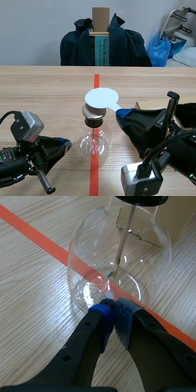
the point at (122, 196) z-depth ... 10.2 centimeters
distance from camera to the thin rod seen at (124, 238) ... 14.2 centimeters
the point at (120, 307) camera range ... 11.5 centimeters
z offset the point at (4, 214) from the point at (109, 303) ... 15.7 centimeters
spatial distance the thin rod seen at (124, 238) to the point at (120, 307) ... 6.1 centimeters
the point at (4, 214) ↔ the point at (48, 254) distance ... 11.4 centimeters
the point at (0, 215) rearward offset from the point at (16, 272) ... 5.9 centimeters
sensor-to-point at (48, 254) distance ... 23.3 centimeters
